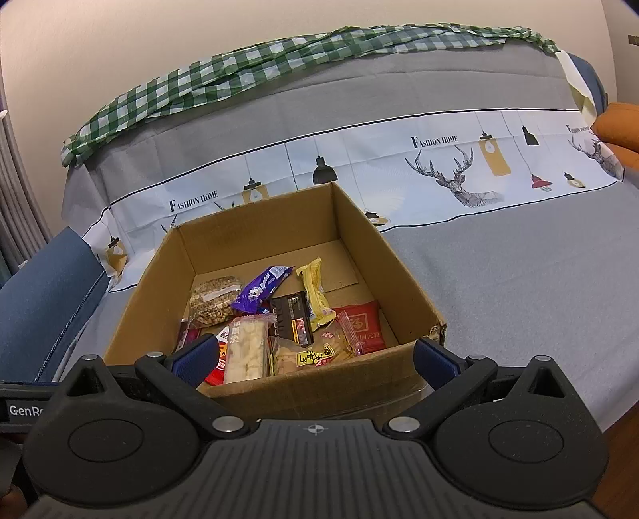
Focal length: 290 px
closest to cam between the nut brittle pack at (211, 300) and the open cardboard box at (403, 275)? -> open cardboard box
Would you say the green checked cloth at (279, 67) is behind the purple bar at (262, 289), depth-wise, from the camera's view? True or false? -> True.
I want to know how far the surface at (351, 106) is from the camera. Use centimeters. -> 64.2
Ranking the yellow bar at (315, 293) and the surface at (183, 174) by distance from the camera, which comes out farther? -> surface at (183, 174)
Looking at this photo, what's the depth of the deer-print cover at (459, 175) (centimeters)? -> 64.3
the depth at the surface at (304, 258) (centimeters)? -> 48.7
